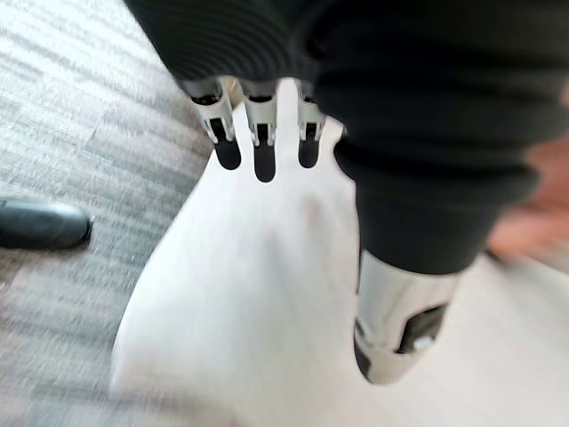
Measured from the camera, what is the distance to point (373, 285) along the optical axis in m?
0.072

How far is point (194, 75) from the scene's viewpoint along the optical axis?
0.260ft

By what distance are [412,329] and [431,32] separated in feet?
0.222

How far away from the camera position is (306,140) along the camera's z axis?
15.8 cm

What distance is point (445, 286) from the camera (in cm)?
6.6

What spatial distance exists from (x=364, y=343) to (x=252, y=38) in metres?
0.090

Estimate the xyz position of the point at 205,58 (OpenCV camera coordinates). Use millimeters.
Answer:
(-22, -42, 70)

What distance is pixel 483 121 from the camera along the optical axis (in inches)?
1.81

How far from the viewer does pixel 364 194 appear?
0.206 feet

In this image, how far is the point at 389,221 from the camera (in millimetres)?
61

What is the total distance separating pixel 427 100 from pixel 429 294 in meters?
0.045

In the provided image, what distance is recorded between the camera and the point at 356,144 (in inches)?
2.36

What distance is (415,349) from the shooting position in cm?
7.8

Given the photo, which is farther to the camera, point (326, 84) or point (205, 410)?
point (205, 410)

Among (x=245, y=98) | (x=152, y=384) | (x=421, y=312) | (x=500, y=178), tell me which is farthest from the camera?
(x=152, y=384)

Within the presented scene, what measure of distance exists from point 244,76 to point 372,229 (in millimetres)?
55

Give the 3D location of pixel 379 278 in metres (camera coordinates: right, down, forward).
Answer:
(0.022, 0.015, 0.070)

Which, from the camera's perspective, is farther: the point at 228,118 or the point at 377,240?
the point at 228,118

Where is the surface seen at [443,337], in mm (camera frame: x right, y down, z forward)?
(112, 87, 200)

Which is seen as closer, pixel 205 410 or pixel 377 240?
pixel 377 240

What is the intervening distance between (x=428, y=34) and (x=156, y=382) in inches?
8.90

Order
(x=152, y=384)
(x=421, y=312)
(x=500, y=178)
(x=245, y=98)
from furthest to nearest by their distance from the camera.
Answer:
(x=152, y=384)
(x=245, y=98)
(x=421, y=312)
(x=500, y=178)
